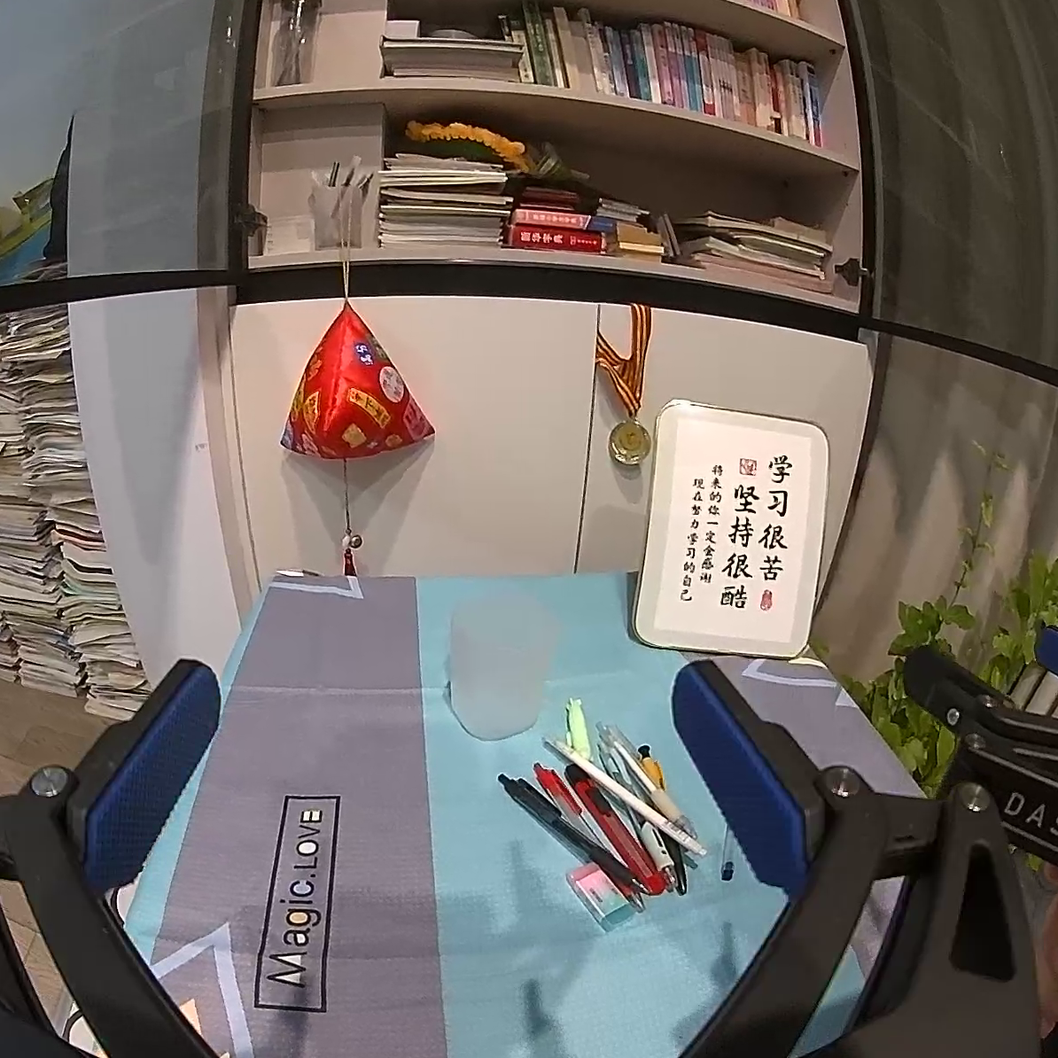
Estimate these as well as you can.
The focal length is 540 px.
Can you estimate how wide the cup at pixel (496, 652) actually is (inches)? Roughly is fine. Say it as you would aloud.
three inches

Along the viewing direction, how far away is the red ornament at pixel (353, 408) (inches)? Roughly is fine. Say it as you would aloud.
twenty-four inches

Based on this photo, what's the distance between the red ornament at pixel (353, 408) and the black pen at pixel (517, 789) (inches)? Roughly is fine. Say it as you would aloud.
seventeen inches

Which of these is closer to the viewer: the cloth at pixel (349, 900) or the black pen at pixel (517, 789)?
the cloth

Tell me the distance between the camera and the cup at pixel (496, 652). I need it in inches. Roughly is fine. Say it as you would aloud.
fourteen inches

